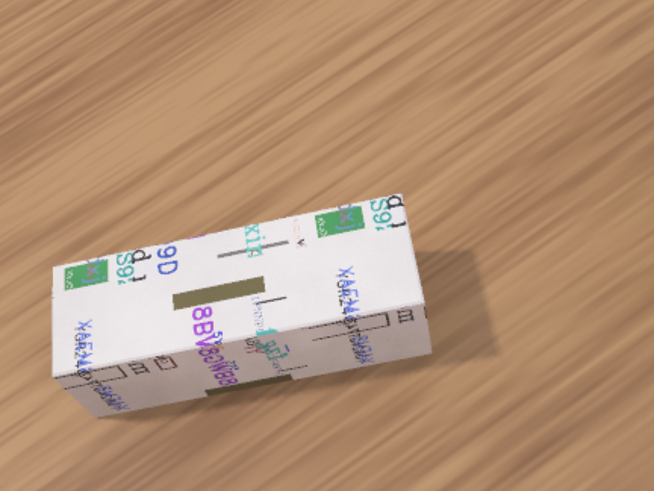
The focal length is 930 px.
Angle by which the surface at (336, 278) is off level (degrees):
0 degrees
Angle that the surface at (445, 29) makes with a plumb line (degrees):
90 degrees
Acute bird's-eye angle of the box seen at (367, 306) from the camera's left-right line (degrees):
8 degrees
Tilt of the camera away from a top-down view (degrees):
33 degrees
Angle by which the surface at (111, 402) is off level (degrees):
90 degrees
